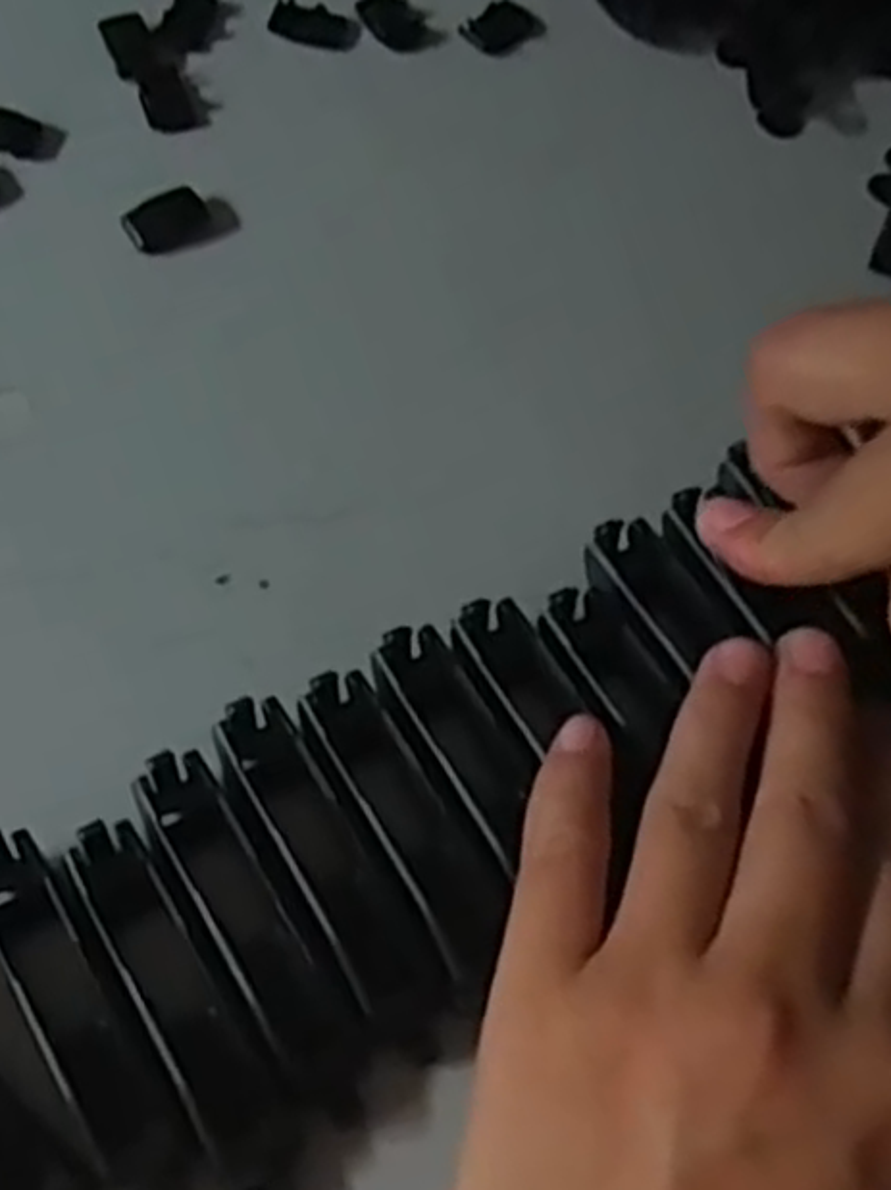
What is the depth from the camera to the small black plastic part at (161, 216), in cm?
33.5
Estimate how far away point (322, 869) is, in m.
0.25
